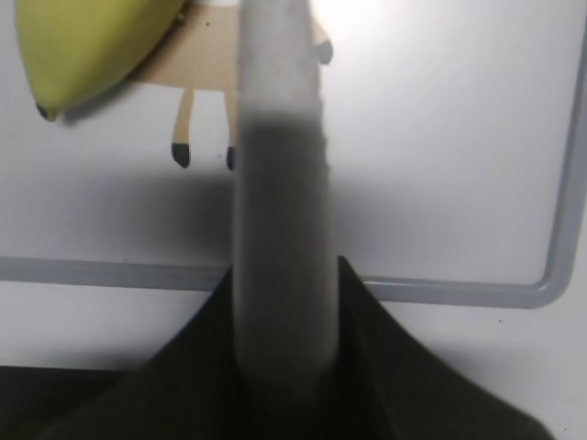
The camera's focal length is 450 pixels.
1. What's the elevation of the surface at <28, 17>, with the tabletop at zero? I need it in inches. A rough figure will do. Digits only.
1
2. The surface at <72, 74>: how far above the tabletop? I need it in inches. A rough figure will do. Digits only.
1
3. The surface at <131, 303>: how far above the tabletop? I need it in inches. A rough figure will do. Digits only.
0
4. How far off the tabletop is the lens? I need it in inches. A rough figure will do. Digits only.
5
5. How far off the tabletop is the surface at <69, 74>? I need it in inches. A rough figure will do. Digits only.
1
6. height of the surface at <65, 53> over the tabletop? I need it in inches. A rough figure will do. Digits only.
1
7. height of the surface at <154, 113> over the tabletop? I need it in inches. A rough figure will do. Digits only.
0
